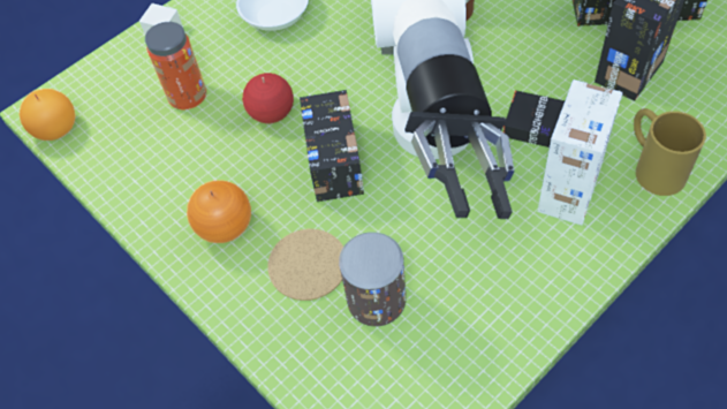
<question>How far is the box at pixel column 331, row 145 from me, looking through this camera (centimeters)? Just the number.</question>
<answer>107.8</answer>
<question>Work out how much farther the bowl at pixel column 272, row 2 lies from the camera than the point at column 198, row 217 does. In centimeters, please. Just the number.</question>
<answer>28.6</answer>
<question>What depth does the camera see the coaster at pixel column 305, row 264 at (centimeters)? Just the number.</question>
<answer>106.7</answer>
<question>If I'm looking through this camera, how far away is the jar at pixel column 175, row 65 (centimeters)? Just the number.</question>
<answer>114.1</answer>
